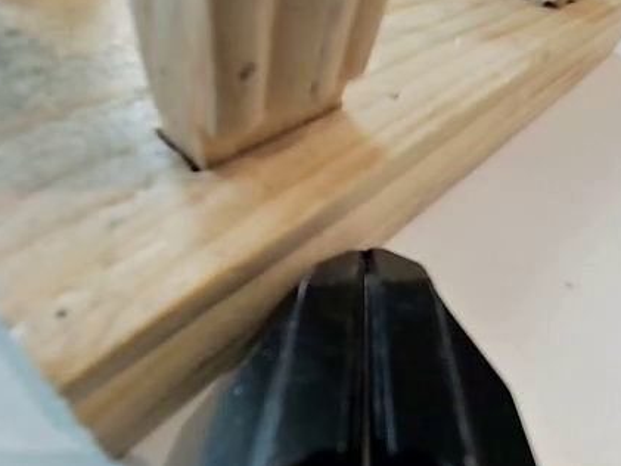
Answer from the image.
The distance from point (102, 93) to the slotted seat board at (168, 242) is 41 mm.
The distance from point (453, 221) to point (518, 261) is 19 mm.
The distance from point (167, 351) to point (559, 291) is 92 mm.
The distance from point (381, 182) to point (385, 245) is 22 mm.
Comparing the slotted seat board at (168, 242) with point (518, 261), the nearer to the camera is the slotted seat board at (168, 242).
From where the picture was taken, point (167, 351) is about 69 mm away.
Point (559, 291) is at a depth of 107 mm.
